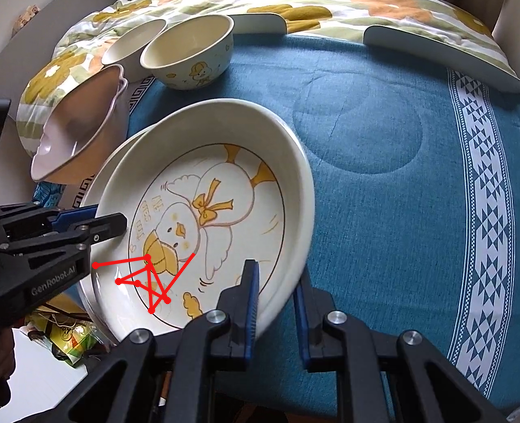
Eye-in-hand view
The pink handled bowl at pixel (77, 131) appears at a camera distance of 27.1 centimeters.
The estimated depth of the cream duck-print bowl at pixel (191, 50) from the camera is 26.6 centimeters.
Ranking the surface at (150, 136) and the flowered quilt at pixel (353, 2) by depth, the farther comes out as the flowered quilt at pixel (353, 2).
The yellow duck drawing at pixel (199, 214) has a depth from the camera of 15.3 centimeters.
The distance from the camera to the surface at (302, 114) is 22.3 centimeters.
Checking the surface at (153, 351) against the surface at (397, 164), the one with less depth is the surface at (153, 351).
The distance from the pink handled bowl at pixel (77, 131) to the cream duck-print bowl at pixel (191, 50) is 19.5 centimeters.
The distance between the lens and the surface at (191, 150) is 17.2 centimeters.
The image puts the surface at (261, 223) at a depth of 13.2 centimeters.
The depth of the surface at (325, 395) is 13.5 centimeters.
